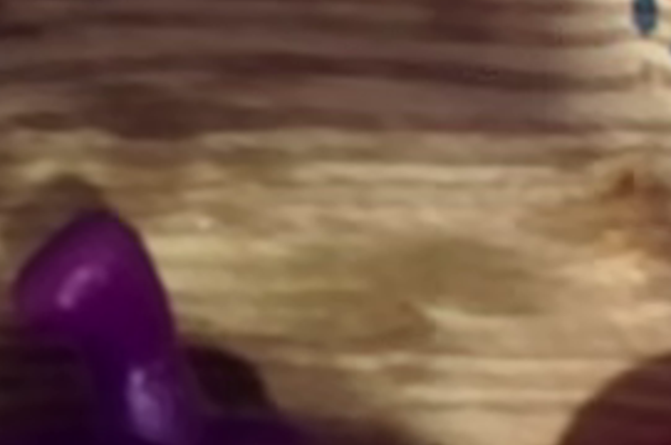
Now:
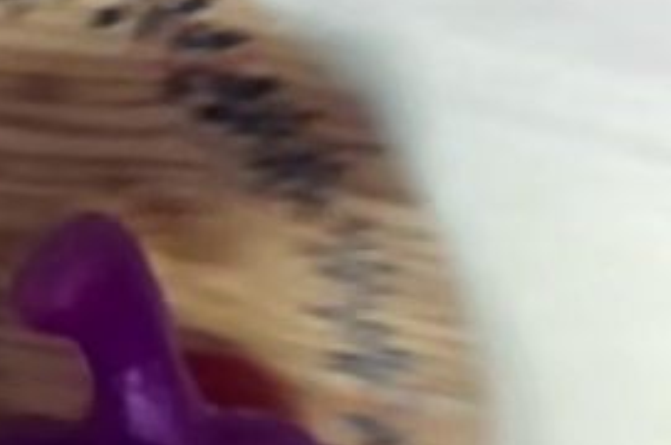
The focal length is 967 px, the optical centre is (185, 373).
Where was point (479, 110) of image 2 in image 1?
out of view
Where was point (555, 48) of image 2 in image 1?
out of view
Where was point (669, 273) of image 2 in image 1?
out of view
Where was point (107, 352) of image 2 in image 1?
on the gripper
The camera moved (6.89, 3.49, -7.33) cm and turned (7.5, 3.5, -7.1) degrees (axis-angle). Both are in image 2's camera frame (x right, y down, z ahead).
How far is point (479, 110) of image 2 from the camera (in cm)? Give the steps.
Match in image 1: out of view, so can't triangulate
Estimated depth: about 22.1 cm
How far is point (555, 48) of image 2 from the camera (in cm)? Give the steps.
Match in image 1: out of view, so can't triangulate
Estimated depth: about 22.1 cm
